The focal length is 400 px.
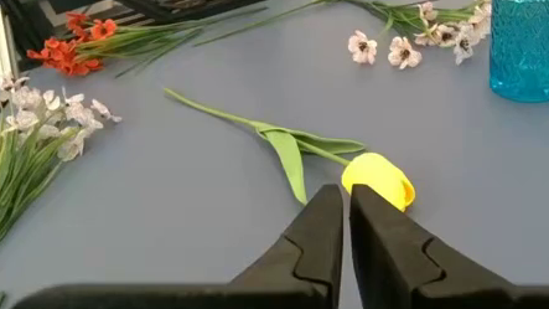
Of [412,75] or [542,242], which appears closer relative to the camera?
[542,242]

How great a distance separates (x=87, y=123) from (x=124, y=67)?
7.40 inches

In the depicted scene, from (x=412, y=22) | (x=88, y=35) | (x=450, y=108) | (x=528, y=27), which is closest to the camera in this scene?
(x=528, y=27)

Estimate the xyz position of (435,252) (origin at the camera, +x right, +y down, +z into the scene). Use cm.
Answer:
(2.8, 1.7, 6.8)

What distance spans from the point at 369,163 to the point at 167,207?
0.528ft

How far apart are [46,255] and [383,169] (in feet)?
0.837

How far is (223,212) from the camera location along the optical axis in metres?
0.298

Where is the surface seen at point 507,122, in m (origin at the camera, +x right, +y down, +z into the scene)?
(0.177, -0.024, 0.289)

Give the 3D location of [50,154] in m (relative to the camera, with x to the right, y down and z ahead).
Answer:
(-0.214, -0.001, 0.404)

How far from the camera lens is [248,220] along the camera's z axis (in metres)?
0.285

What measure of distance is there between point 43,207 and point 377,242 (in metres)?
0.364

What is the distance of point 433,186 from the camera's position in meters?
0.262

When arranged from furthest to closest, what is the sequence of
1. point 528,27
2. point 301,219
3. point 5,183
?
1. point 5,183
2. point 528,27
3. point 301,219

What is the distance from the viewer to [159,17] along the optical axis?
0.677m

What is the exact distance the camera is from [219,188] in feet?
1.054

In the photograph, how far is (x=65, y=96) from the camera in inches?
22.01

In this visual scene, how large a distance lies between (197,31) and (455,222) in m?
0.504

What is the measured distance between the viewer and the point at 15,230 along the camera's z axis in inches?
13.86

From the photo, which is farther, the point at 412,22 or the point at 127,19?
the point at 127,19

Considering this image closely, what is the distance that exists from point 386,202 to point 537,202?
0.627ft

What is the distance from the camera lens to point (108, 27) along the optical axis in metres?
0.563

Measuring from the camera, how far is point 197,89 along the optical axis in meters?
0.468

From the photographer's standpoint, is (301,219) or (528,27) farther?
(528,27)
